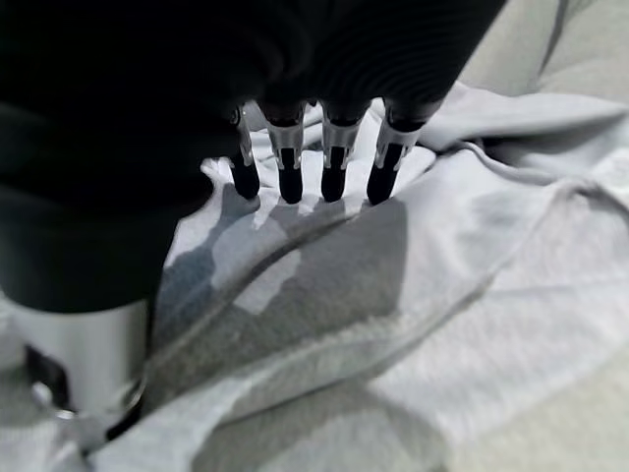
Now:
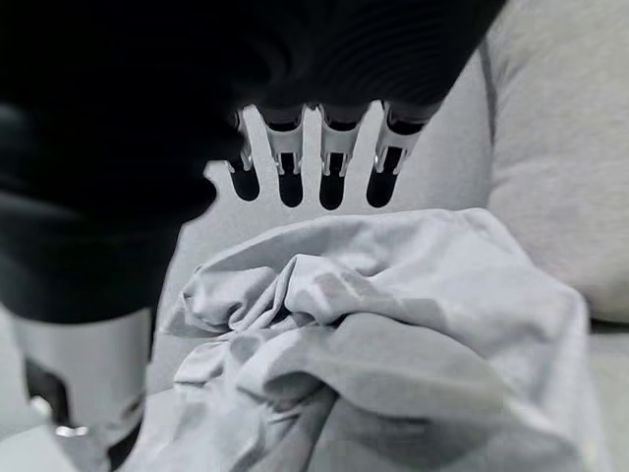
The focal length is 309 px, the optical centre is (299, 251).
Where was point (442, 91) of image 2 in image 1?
on the gripper
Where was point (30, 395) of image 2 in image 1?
on the gripper
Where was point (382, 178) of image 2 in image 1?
on the gripper
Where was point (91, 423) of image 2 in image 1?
on the gripper
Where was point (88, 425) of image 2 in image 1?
on the gripper
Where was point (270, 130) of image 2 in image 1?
on the gripper
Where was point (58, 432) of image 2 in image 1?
on the gripper
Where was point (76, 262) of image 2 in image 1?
on the gripper
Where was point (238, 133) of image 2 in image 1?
on the gripper
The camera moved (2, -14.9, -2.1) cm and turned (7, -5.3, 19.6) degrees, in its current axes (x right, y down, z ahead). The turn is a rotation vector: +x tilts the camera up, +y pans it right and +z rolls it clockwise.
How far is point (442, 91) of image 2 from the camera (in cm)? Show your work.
In image 1: it moves with the camera, so can't triangulate
Depth ~ 7.7 cm
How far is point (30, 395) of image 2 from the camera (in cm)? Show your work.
In image 1: it moves with the camera, so can't triangulate
Depth ~ 5.9 cm
